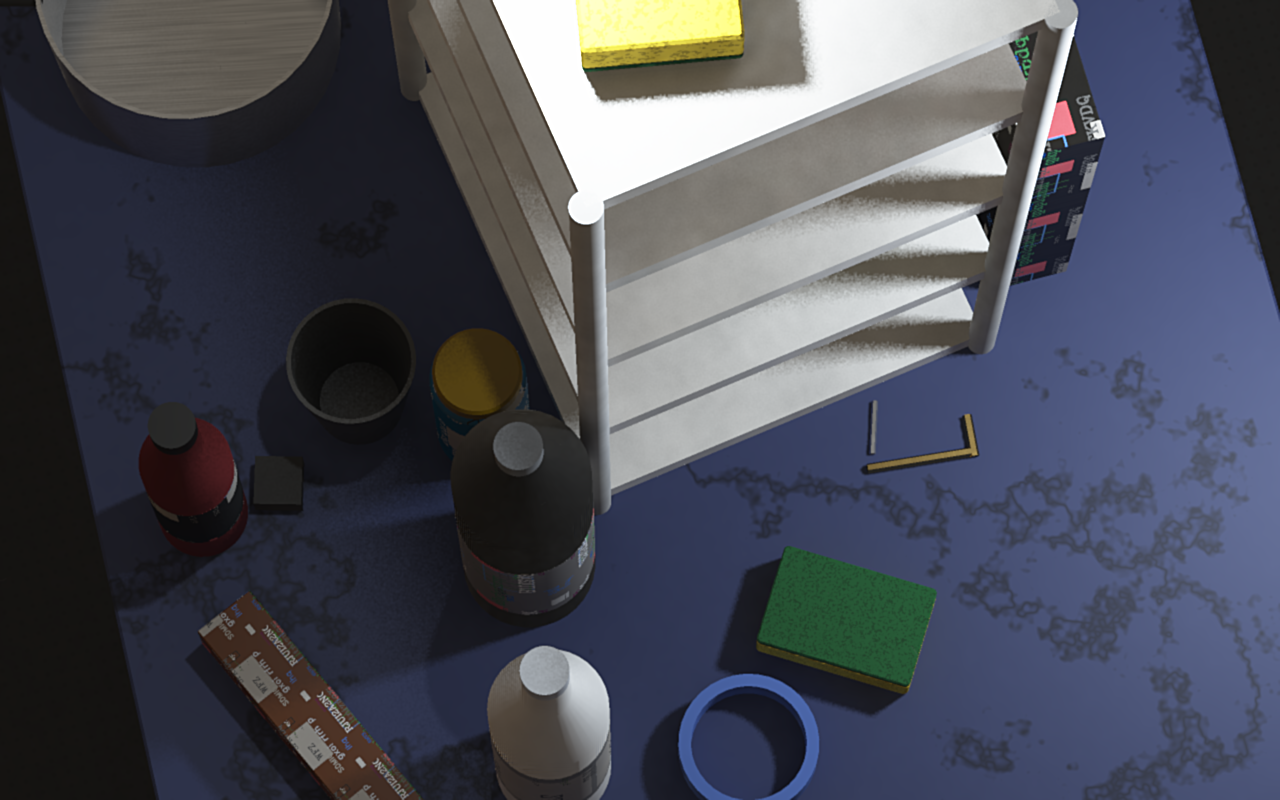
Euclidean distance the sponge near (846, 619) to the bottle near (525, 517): 0.31 m
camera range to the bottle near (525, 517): 3.06 m
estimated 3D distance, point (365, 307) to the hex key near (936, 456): 0.40 m
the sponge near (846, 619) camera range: 3.27 m
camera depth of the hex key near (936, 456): 3.32 m
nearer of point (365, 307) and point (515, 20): point (515, 20)
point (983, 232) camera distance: 3.18 m
